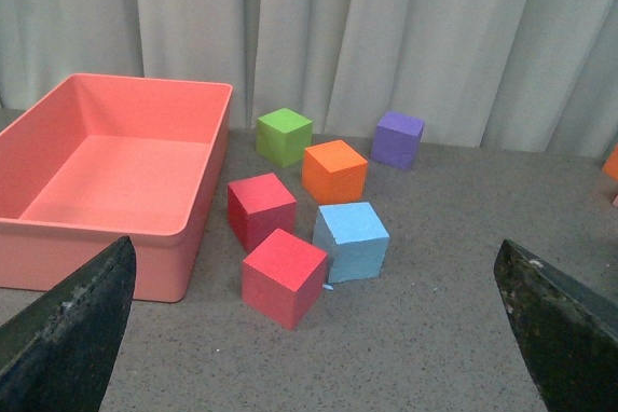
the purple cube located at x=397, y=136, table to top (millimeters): 65
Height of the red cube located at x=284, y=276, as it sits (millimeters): 60
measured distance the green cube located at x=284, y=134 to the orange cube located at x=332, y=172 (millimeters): 114
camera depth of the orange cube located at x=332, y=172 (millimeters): 534
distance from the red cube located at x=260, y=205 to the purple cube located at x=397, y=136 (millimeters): 274
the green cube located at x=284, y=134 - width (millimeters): 80
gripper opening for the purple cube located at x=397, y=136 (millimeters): 64
